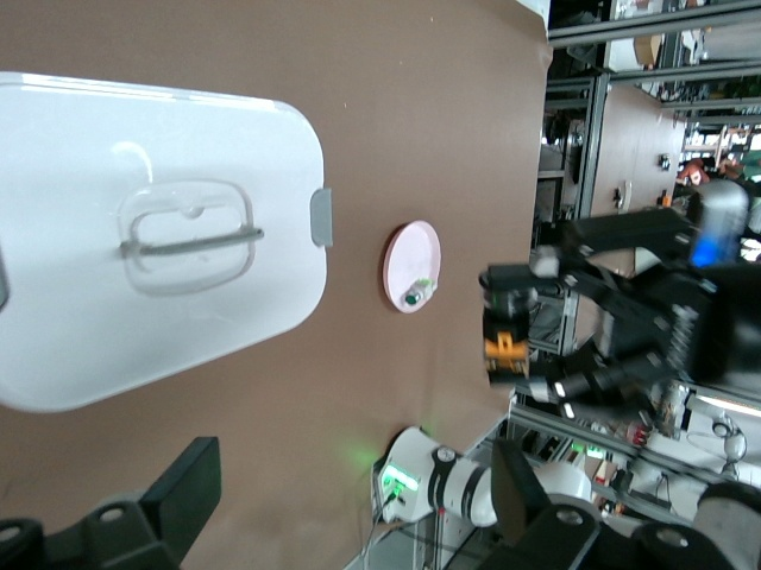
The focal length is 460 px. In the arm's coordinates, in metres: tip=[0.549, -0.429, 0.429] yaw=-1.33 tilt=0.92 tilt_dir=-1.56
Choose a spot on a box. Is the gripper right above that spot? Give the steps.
Box: at (142, 226)
Going straight down, the gripper lands at: (68, 317)
Error right in the picture ≈ 0.063 m
Error up in the picture ≈ 0.059 m
Picture right, in the arm's axes = (cos(yaw), sin(yaw)) = (cos(-1.33), sin(-1.33)) = (0.238, -0.971)
Picture up, in the arm's axes = (-sin(yaw), cos(yaw)) = (0.971, 0.238)
Move = error right × picture right + error up × picture up = 0.063 × (0.238, -0.971) + 0.059 × (0.971, 0.238) = (0.072, -0.047) m
Goal = tip + move = (0.549, -0.429) + (0.072, -0.047) = (0.621, -0.476) m
Distance to move = √(0.072² + (-0.047)²) = 0.086 m
Lined up (within 0.02 m)? 0.086 ≥ 0.02, so no
